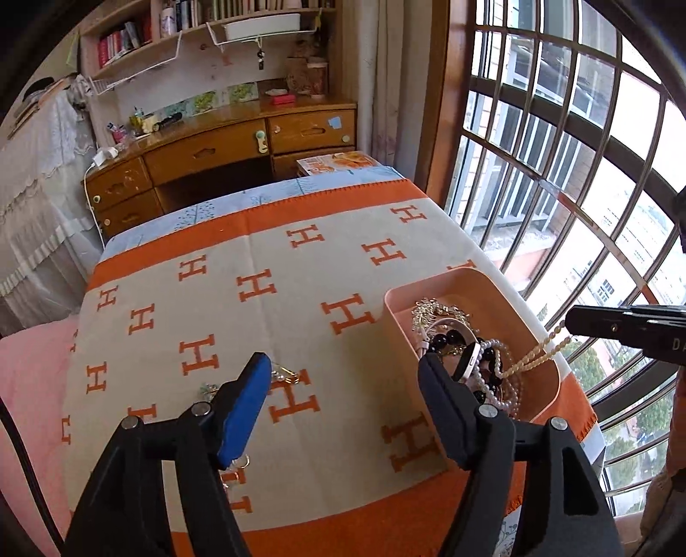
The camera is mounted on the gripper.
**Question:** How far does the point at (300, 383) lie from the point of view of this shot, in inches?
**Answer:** approx. 9.3 inches

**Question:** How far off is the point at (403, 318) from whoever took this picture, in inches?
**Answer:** approx. 11.0 inches

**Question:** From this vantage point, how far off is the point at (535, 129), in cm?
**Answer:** approx. 43.1 centimetres

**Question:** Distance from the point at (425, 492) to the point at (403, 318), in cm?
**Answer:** approx. 18.0 centimetres

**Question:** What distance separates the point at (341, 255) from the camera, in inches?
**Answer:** approx. 13.7 inches

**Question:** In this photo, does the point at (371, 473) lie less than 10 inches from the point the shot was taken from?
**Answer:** yes

